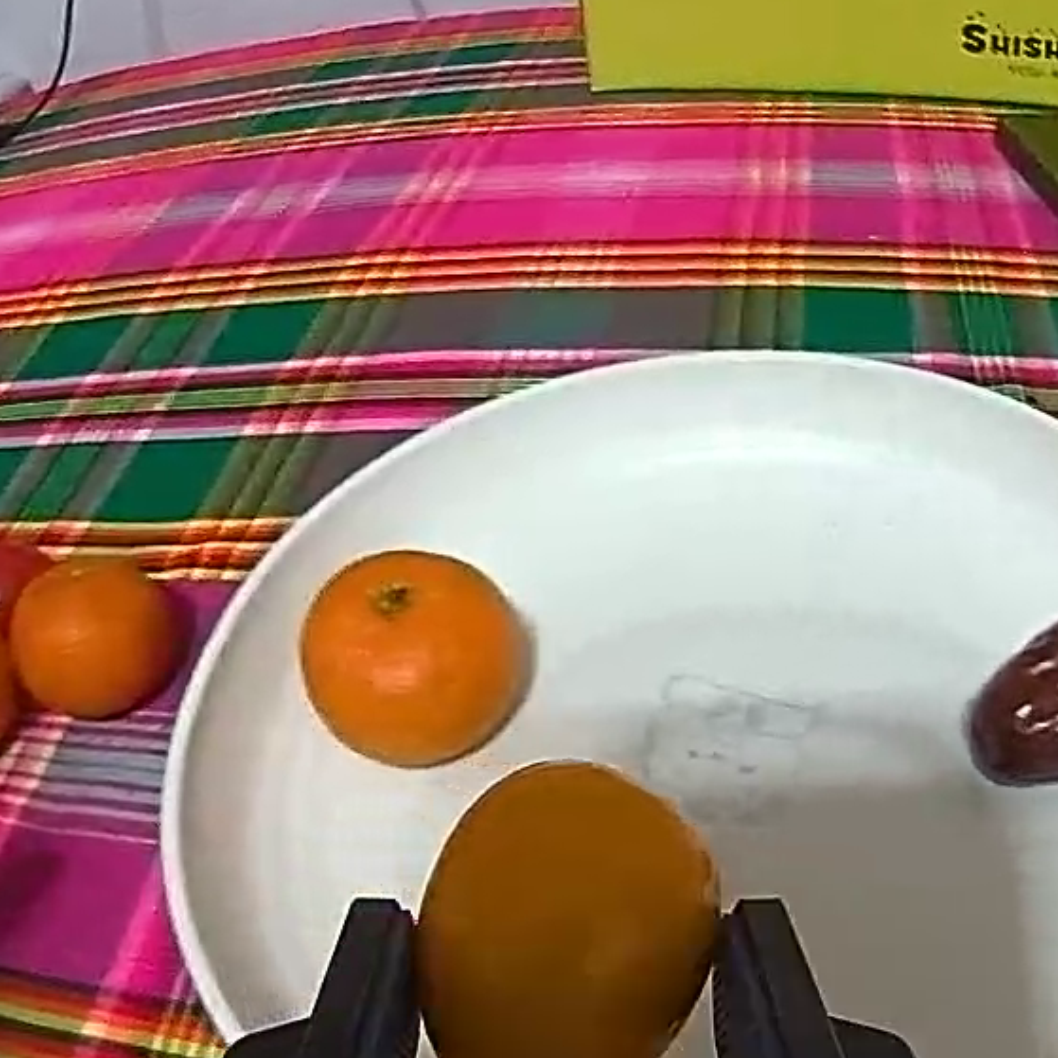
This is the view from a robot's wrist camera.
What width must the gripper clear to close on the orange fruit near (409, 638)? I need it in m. The orange fruit near (409, 638): about 0.040 m.
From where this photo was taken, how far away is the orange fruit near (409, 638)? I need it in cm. It's about 19.9 cm away.
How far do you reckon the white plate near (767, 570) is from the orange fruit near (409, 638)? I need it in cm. I get 8.0 cm.
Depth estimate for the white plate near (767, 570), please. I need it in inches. 9.3 in or so.
